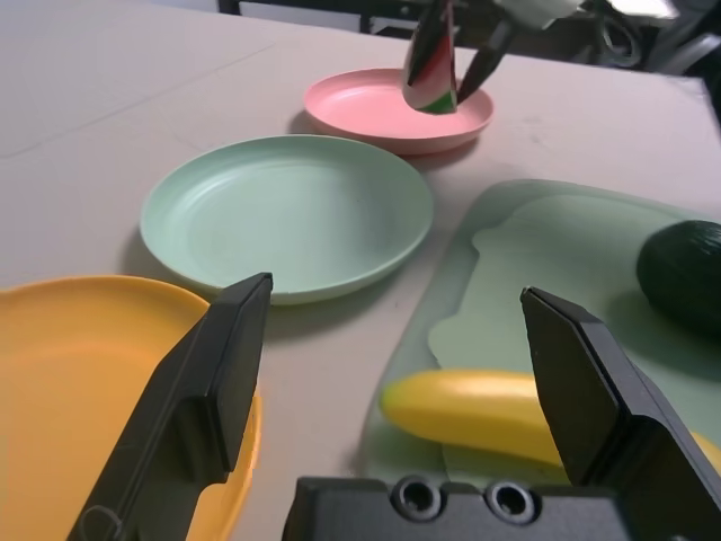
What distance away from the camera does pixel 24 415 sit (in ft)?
0.709

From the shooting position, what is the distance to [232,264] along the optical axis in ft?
0.991

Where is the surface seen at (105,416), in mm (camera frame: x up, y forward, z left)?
(-70, 215, 124)

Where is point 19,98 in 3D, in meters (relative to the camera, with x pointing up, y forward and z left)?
(0.211, 0.533, 0.410)

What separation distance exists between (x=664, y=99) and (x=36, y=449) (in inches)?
28.49

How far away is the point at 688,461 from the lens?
70 mm

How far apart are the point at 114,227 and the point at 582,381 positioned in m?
0.344

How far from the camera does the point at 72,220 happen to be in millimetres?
343

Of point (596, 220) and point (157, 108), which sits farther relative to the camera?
point (157, 108)

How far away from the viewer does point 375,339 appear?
0.260 meters

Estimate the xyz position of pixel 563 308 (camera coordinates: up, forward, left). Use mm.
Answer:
(-8, 106, -49)

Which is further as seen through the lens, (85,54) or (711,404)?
(85,54)

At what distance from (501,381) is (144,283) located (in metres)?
0.206

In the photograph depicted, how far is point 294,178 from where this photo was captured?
1.258ft

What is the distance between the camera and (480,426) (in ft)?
0.623

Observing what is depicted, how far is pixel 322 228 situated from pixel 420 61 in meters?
0.161

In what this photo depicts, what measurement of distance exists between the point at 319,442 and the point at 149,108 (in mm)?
460

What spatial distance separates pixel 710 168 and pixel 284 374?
45.2 cm

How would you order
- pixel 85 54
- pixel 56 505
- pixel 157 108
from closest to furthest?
pixel 56 505, pixel 157 108, pixel 85 54

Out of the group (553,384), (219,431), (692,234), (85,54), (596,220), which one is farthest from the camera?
(85,54)

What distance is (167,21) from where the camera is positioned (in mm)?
828

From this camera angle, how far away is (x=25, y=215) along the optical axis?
13.58 inches

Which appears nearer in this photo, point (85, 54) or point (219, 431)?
point (219, 431)
